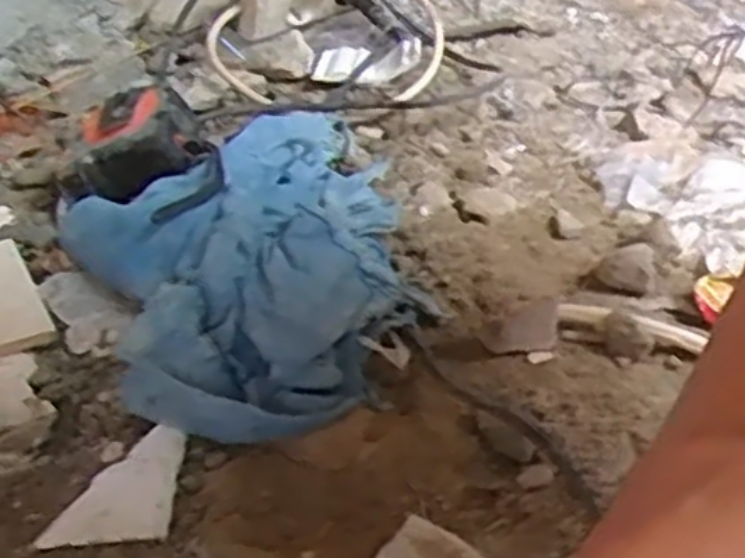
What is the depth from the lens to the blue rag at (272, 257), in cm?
58.0
